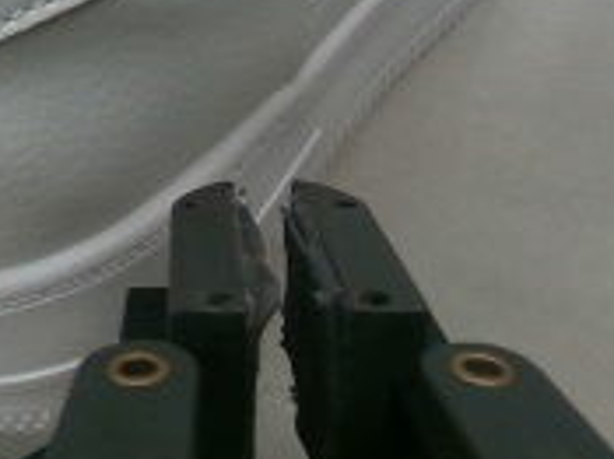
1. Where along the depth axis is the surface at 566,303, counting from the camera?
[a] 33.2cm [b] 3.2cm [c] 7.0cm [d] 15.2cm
d
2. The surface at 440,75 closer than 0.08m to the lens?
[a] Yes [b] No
b
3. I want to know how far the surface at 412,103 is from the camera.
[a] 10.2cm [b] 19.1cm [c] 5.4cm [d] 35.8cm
b
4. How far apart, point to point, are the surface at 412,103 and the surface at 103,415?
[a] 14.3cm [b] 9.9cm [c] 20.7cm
a
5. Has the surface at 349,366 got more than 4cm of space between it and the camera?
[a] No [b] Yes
b
